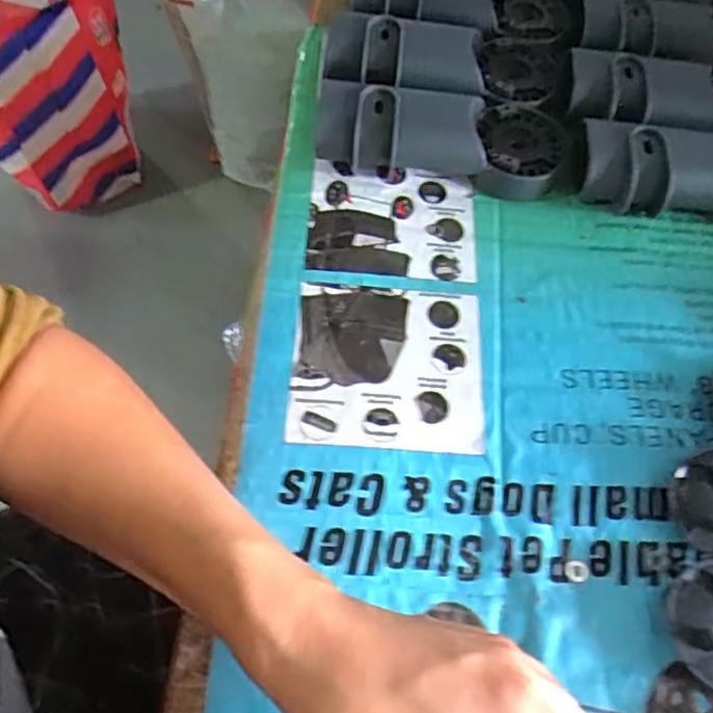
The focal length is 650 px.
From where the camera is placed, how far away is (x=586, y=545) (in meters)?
0.325

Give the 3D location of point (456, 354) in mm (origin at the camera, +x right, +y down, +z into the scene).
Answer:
(57, -1, 369)

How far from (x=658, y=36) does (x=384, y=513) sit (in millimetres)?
396

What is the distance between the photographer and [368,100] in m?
0.411

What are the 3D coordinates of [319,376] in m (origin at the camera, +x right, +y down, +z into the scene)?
(-0.020, 0.011, 0.358)

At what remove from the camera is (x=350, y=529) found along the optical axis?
320 millimetres

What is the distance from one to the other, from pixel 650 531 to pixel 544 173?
226mm

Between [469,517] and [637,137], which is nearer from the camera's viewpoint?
[469,517]

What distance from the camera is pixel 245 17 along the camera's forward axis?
3.663 ft

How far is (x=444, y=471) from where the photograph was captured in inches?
13.31

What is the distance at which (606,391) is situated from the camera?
0.360 metres

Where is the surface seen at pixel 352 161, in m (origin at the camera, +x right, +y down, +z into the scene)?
(-0.002, -0.126, 0.421)

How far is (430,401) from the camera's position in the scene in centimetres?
35.6

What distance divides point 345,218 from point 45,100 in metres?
1.004

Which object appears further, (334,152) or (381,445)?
(334,152)

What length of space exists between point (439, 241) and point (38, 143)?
1.054 meters

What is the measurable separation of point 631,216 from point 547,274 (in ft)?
0.249

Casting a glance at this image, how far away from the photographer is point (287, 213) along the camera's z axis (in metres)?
0.416

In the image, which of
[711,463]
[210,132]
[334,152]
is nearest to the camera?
[711,463]

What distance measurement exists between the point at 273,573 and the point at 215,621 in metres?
0.024

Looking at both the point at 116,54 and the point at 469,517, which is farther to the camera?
the point at 116,54

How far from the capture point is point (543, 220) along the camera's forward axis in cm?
41.7

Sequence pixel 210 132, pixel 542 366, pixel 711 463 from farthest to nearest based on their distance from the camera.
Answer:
pixel 210 132
pixel 542 366
pixel 711 463
